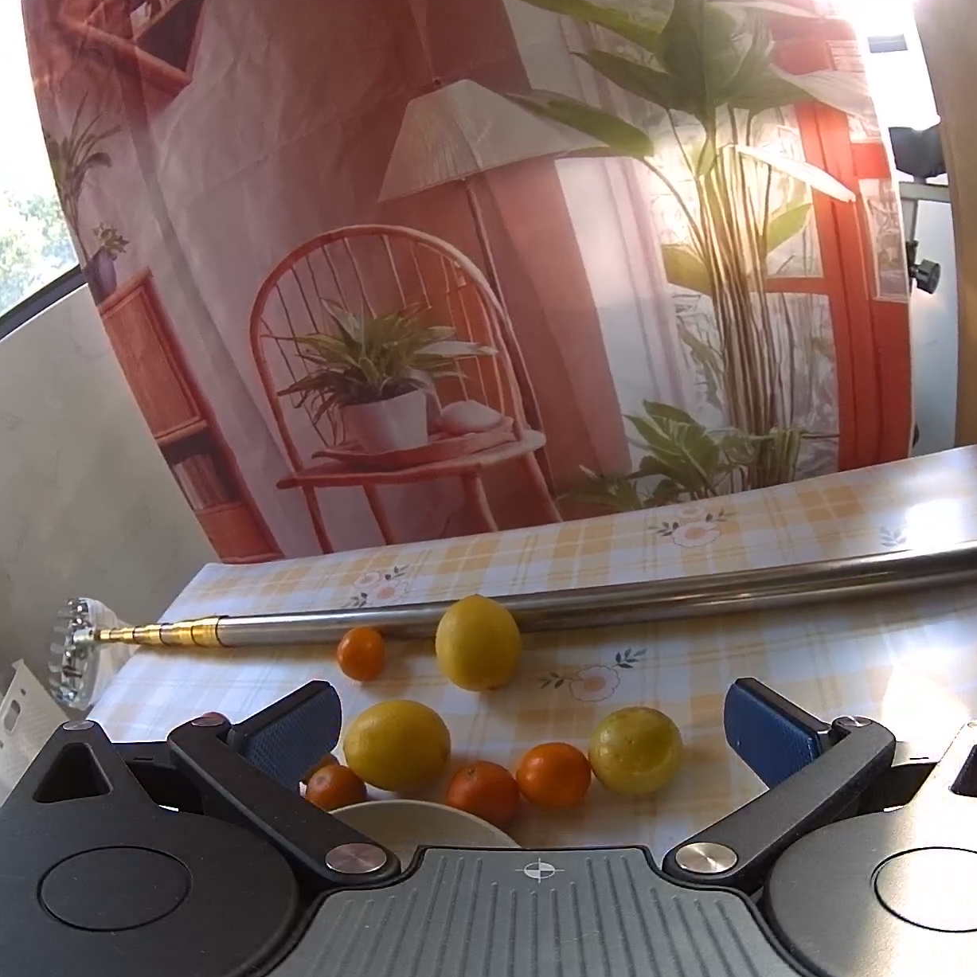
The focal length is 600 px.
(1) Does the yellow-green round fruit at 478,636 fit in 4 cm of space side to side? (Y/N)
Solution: N
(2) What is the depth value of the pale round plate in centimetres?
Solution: Approximately 28.5 cm
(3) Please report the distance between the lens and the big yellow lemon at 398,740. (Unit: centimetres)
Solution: Approximately 30.4 cm
